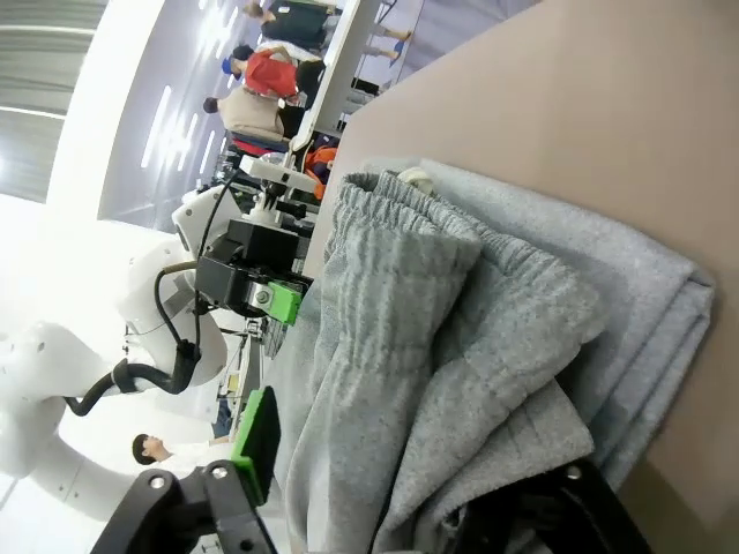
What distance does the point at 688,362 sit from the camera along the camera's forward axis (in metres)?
0.095

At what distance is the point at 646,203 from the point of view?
0.122 m

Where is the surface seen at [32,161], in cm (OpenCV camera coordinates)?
(-329.8, -124.8, 299.5)

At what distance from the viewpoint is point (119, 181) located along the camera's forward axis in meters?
3.911

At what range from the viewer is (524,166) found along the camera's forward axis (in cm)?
19.8

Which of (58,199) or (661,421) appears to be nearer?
(661,421)

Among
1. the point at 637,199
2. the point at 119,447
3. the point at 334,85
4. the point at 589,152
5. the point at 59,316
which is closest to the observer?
the point at 637,199

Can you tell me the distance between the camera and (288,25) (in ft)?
11.554

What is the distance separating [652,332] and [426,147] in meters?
0.262

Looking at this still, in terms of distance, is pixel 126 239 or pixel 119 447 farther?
pixel 126 239

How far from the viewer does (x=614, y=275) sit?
0.130 m

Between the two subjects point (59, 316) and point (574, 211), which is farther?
point (59, 316)

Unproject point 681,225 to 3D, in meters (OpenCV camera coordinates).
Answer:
(0.099, -0.020, 0.106)

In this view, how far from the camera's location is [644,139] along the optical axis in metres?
0.124

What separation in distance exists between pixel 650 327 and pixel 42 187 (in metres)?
4.541

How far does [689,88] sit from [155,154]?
569.1cm

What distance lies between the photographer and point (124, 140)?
3656 millimetres

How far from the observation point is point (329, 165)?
3303 mm

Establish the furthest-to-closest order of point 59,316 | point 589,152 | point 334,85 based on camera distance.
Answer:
1. point 59,316
2. point 334,85
3. point 589,152

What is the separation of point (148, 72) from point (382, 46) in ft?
8.273

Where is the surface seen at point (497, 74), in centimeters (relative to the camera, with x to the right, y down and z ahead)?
(8.3, -14.0, 24.1)

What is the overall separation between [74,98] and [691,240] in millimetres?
4565
